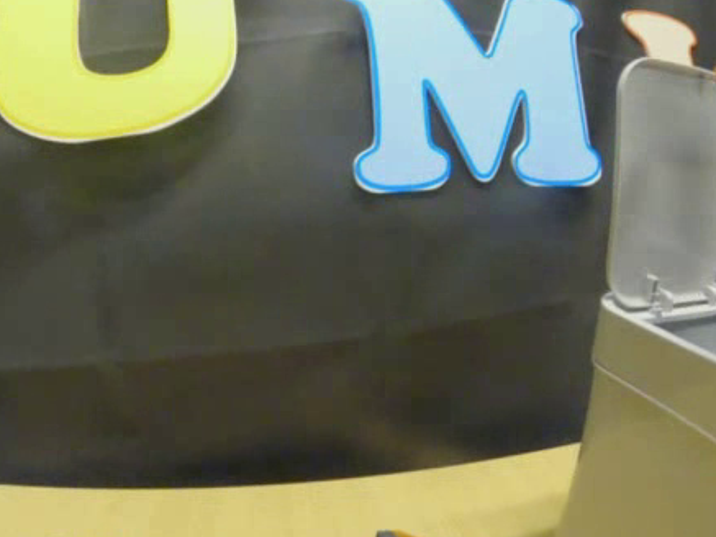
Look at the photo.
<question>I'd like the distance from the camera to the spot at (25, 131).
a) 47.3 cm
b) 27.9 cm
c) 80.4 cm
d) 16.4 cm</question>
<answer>a)</answer>
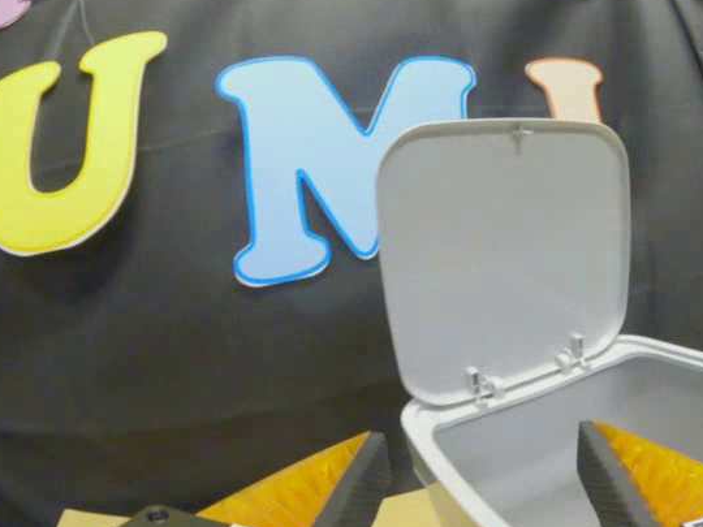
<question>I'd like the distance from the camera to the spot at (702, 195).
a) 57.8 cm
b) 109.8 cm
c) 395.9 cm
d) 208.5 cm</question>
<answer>a)</answer>
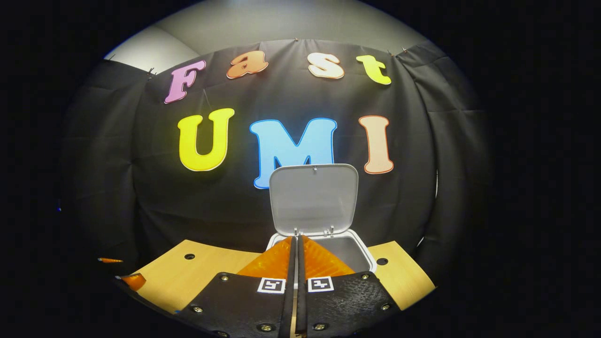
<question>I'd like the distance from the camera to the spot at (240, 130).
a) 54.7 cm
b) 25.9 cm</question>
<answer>a)</answer>
